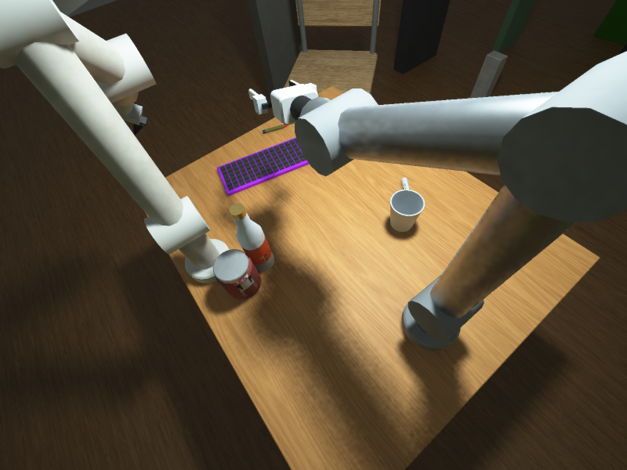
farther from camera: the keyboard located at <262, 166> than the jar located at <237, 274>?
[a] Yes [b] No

[a]

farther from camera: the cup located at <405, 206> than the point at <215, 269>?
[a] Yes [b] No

[a]

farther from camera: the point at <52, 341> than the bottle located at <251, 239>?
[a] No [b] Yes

[b]

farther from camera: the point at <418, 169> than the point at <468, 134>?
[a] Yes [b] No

[a]

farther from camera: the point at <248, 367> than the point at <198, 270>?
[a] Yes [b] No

[b]

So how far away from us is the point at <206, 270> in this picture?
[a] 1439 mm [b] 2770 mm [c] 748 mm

[c]

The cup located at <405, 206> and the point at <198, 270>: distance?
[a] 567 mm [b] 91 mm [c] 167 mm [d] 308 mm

[a]

